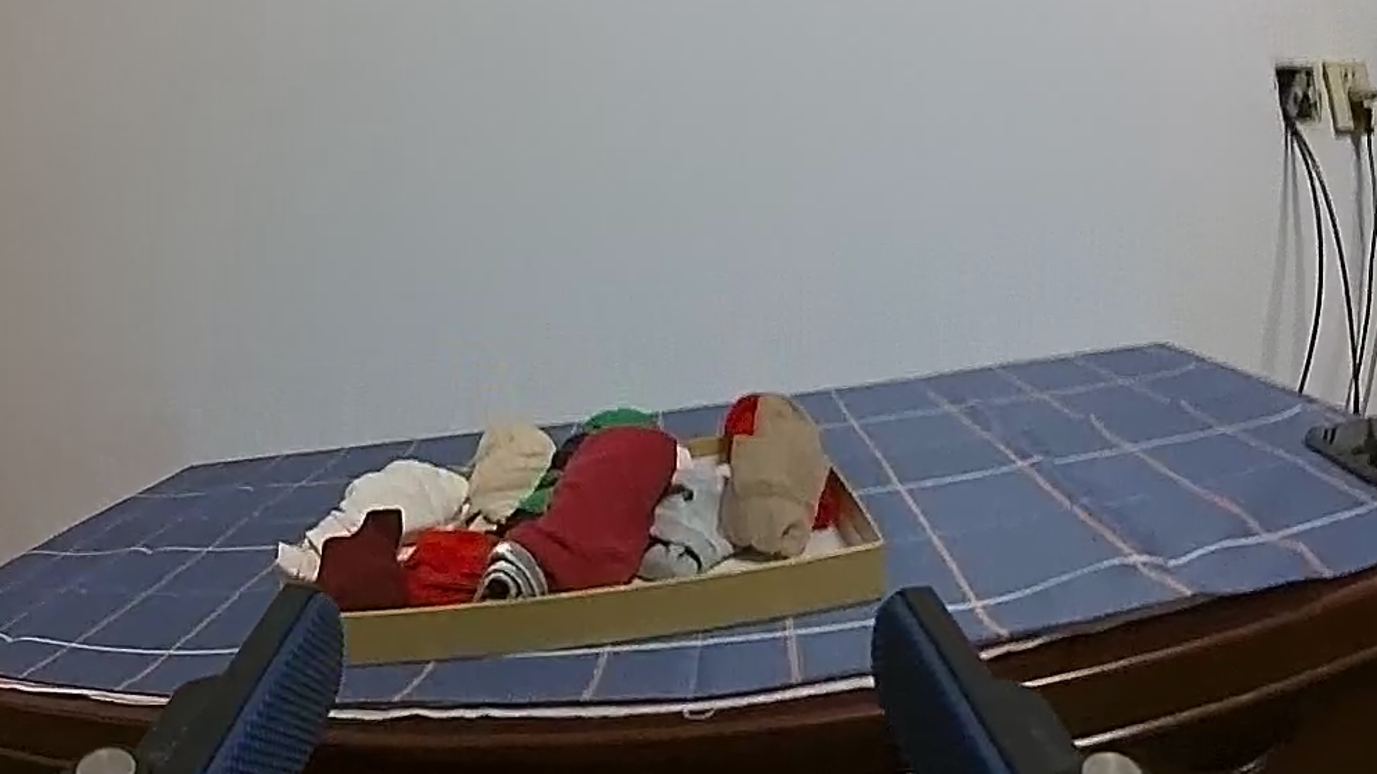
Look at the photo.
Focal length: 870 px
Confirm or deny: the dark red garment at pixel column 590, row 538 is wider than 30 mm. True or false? true
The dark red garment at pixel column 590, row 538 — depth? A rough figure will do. 432 mm
